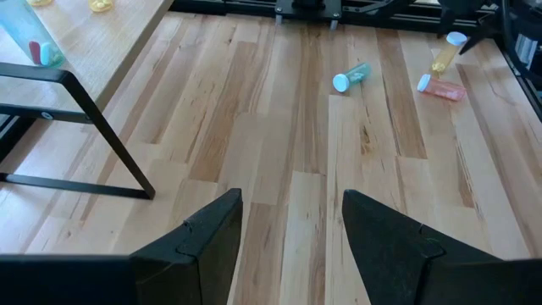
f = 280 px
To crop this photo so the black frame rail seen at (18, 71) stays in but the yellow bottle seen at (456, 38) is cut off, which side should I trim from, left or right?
right

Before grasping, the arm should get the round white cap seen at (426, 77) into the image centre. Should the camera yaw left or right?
right

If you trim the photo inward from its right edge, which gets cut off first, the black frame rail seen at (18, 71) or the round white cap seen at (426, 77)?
the round white cap

